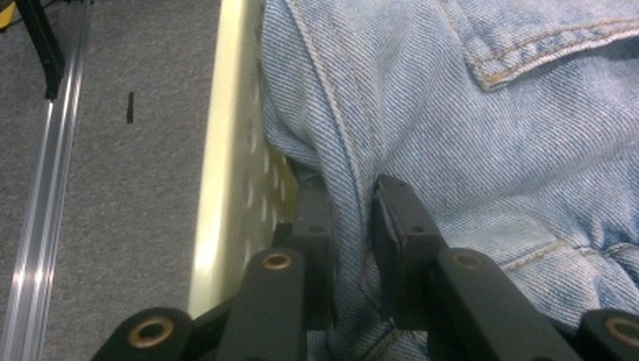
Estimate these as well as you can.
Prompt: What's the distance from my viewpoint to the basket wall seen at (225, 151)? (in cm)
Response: It's 7.3 cm away.

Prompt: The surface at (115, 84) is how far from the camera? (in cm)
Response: I'd estimate 97.5 cm.

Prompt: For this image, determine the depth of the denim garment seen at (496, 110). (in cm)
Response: 9.4 cm from the camera.

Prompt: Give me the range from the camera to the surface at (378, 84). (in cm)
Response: About 8.9 cm from the camera.

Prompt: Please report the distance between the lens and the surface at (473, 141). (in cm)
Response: The surface at (473, 141) sits about 9.3 cm away.

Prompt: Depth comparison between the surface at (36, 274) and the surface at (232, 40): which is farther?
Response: The surface at (36, 274).

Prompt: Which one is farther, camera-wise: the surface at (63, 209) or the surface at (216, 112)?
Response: The surface at (63, 209) is the farther one.

